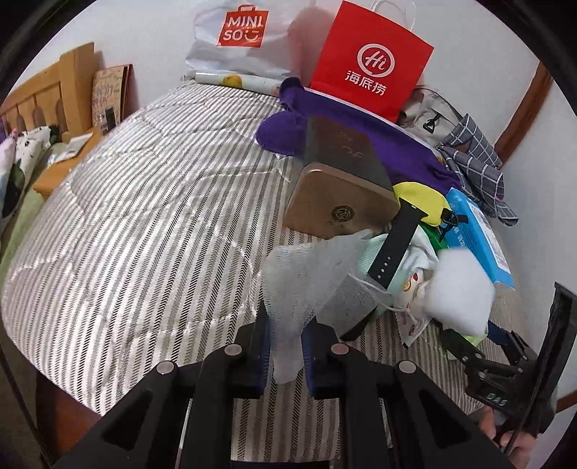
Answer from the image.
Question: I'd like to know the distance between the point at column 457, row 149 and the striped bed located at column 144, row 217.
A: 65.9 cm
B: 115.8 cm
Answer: A

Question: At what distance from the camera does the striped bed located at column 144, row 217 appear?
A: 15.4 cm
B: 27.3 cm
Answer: A

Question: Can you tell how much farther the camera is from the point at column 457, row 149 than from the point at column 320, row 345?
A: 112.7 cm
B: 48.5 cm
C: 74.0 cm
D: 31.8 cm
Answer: D

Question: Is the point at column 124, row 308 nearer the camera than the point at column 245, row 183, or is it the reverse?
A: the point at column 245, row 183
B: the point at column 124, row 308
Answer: B

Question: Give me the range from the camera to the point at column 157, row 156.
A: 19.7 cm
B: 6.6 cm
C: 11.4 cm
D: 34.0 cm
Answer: A

